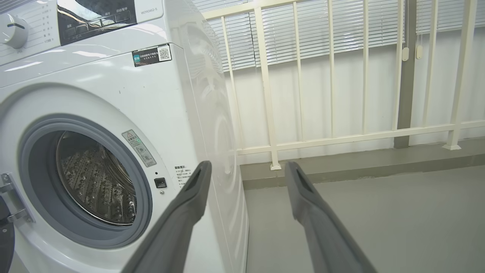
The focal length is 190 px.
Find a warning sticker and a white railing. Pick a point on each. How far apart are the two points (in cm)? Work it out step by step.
Warning sticker: at (130, 135), depth ~ 35.6 cm
White railing: at (278, 147), depth ~ 127.2 cm
Offset across the image ~ 46.7 cm
Depth offset = 127.2 - 35.6 = 91.6 cm
Total distance = sqrt(offset across the image**2 + depth offset**2) = sqrt(46.7**2 + 91.6**2) = 102.8 cm
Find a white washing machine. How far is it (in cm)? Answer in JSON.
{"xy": [115, 114], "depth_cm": 34.2}
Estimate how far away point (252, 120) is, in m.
1.366
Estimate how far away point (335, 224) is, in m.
0.069
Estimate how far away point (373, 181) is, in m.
1.078
